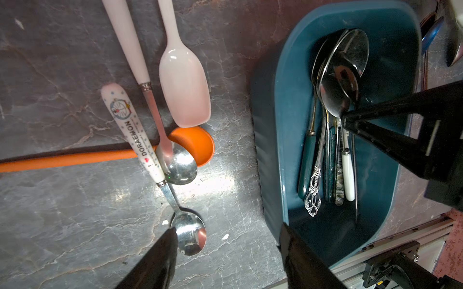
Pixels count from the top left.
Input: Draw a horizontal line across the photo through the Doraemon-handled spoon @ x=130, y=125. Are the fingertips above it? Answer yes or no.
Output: no
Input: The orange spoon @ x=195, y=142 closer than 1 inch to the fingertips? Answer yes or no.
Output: no
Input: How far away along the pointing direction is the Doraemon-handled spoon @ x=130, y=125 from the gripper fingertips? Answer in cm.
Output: 5.1 centimeters
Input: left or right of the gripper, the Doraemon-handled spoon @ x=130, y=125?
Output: left
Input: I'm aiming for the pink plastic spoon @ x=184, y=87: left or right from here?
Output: left
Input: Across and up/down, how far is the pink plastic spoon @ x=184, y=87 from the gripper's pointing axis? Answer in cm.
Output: left: 3.8 centimeters, up: 6.6 centimeters
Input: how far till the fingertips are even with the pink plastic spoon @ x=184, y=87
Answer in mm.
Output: 80 millimeters
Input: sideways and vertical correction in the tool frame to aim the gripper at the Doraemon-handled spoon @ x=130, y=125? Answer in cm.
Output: left: 7.4 centimeters, up: 4.5 centimeters
